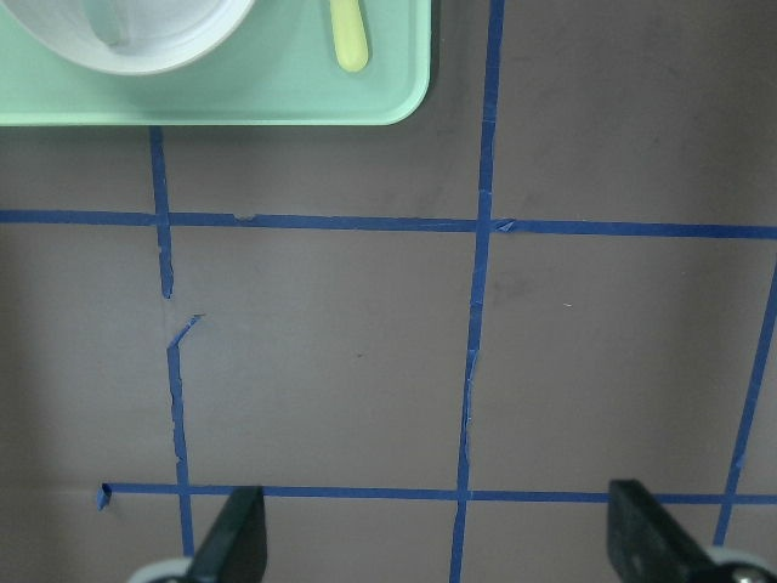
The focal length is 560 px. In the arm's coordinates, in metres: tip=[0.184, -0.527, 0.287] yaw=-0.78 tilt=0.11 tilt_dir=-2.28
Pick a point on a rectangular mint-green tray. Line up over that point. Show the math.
Rectangular mint-green tray: pixel (273, 75)
Going straight down, the gripper lands at: (405, 290)
Offset right in the image ~ -0.089 m
Offset up in the image ~ 0.158 m
Image right, in the arm's axes = (cos(yaw), sin(yaw)) = (cos(-0.78), sin(-0.78)) = (0.711, -0.703)
Image up, in the arm's axes = (-sin(yaw), cos(yaw)) = (0.703, 0.711)
Move = offset right * image right + offset up * image up = -0.089 * (0.711, -0.703) + 0.158 * (0.703, 0.711) = (0.048, 0.175) m
Target = tip + move = (0.184, -0.527) + (0.048, 0.175) = (0.232, -0.352) m
Distance to move = sqrt(0.048**2 + 0.175**2) = 0.181 m
Lined up already (within 0.02 m)? 0.181 >= 0.02, so no
